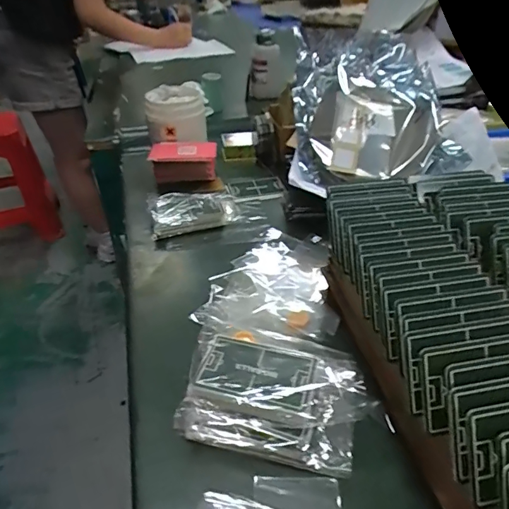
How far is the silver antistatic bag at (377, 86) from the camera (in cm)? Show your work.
Edge pixels: (291, 160), (468, 160)
Real span: about 26.0 cm
Span in the image = 468 - 291 = 177 px
Focal length: about 430 px
Distance from the camera = focal length * real span / span in the image = 430 * 26.0 / 177 = 63.2 cm
